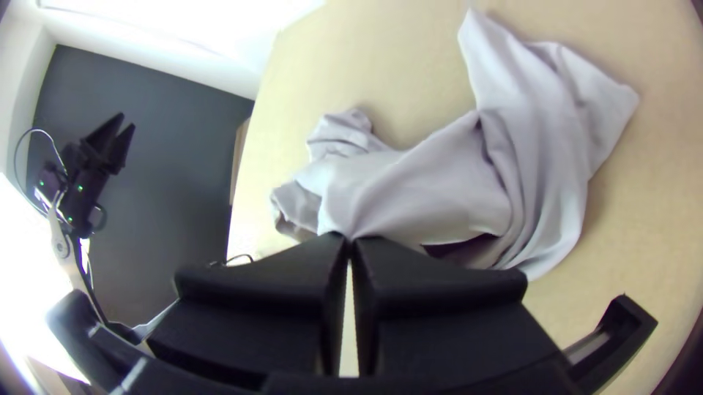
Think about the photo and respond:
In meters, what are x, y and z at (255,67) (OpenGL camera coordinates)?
(-0.421, 0.445, -1.008)

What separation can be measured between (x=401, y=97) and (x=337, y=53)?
0.200 metres

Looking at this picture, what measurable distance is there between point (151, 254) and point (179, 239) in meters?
0.214

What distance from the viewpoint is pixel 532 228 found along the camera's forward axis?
172 mm

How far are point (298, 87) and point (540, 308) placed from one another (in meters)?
0.556

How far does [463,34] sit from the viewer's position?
0.828 feet

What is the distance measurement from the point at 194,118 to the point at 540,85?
1642 millimetres

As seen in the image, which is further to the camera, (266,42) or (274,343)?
(266,42)

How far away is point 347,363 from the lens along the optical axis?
0.957 feet

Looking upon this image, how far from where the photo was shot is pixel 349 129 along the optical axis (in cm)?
32.6

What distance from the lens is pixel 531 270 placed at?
6.38 inches

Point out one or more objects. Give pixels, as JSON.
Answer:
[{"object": "t-shirt", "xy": [432, 190]}]

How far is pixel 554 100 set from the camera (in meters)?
0.168

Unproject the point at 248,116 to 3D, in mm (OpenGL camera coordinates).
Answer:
(-671, 333, -1548)

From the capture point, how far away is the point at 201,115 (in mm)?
1358

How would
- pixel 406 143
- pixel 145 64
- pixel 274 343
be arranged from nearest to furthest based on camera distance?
pixel 274 343 < pixel 406 143 < pixel 145 64

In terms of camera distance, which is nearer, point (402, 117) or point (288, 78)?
point (402, 117)

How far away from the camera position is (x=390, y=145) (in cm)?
31.6
